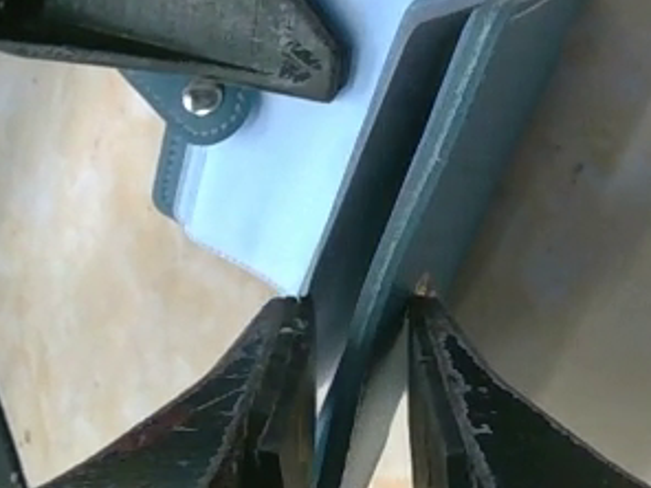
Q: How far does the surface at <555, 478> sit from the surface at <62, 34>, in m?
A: About 0.16 m.
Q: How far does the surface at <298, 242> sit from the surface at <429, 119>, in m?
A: About 0.08 m.
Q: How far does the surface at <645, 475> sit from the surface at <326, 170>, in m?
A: About 0.09 m.
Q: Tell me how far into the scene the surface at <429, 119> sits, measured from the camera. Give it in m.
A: About 0.15 m.
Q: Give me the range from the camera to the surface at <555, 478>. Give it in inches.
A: About 3 in.
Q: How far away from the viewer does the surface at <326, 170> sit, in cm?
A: About 21 cm.
